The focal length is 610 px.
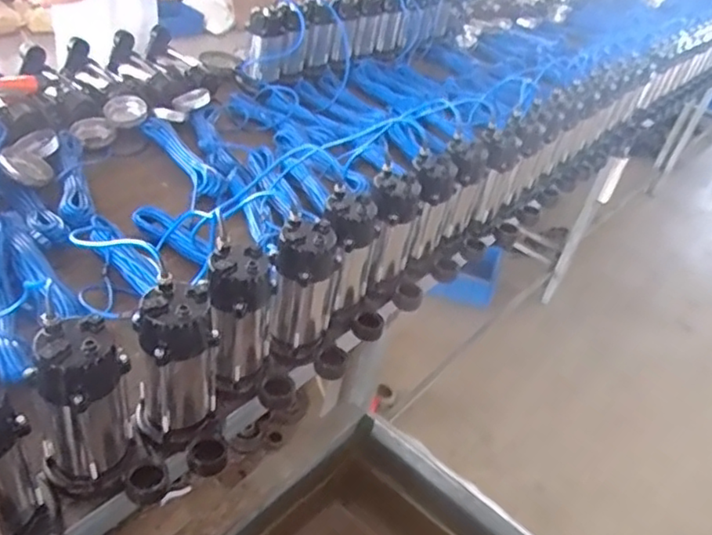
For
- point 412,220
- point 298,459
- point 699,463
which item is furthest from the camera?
point 699,463

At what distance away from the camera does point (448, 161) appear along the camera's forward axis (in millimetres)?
1201

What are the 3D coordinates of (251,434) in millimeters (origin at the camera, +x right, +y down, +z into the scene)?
(-298, 475, 1727)

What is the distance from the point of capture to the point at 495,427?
1.976 metres

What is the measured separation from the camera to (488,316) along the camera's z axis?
2147 mm

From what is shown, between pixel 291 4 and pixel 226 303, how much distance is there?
1151 mm

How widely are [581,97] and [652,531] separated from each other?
1237 millimetres

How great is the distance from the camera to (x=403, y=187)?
109.5cm

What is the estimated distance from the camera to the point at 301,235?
91.4cm

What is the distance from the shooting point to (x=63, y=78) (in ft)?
4.781

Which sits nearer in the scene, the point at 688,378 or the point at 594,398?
the point at 594,398

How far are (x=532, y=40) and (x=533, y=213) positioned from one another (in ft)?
4.715

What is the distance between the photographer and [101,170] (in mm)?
1417

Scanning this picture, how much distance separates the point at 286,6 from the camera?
1672 millimetres

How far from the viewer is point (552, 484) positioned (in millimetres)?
1880

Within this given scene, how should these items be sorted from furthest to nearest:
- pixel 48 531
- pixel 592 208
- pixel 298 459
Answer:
pixel 592 208, pixel 298 459, pixel 48 531

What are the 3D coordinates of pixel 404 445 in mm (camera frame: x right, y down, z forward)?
(74, 275, 948)

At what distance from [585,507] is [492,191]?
106.2 centimetres

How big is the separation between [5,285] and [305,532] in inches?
25.21

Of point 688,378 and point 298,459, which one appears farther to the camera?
point 688,378

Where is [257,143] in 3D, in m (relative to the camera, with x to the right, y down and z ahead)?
(-0.256, -0.321, 1.583)

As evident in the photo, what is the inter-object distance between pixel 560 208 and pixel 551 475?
1.333 metres

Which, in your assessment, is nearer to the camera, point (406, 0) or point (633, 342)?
point (406, 0)
